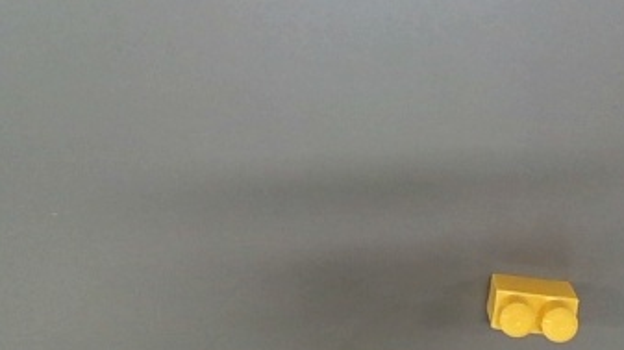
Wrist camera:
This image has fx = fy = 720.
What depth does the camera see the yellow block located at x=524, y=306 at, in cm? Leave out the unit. 52.5
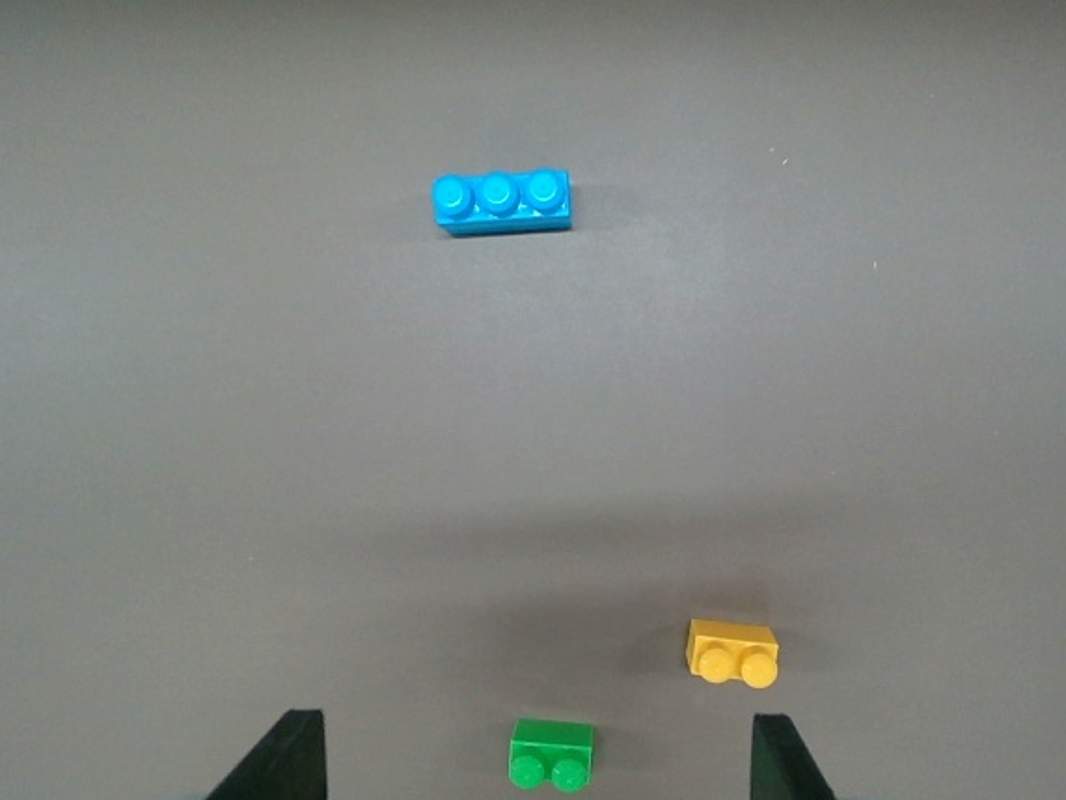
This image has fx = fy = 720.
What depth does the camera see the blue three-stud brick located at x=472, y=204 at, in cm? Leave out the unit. 48.4
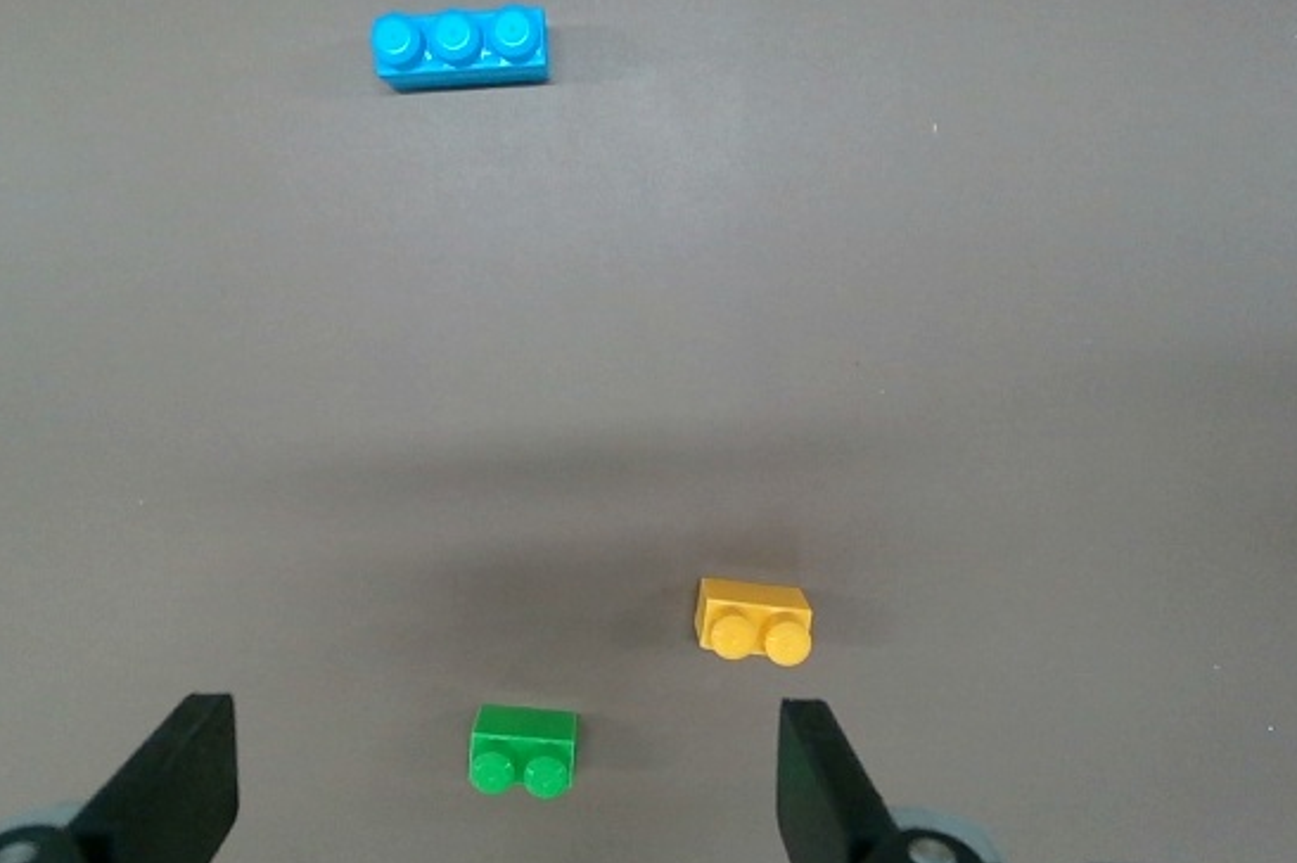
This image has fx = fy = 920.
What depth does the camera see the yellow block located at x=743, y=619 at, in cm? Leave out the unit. 52.6
